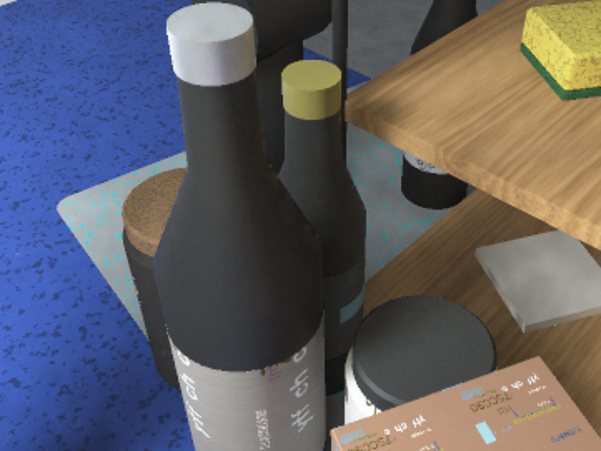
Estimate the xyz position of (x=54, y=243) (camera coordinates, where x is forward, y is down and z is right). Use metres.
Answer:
(0.628, 0.015, -0.200)

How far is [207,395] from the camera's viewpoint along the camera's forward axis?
1.166 feet

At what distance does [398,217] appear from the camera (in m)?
0.64

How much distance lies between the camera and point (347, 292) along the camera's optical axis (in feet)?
1.45

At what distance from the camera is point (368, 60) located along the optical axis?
2225mm

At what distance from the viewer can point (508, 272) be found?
55.3 cm

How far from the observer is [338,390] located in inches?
19.82

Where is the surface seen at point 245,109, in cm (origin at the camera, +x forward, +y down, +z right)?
(27.6, -4.3, -2.0)

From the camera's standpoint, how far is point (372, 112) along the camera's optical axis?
1.369ft

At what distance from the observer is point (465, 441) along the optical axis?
29.3 centimetres

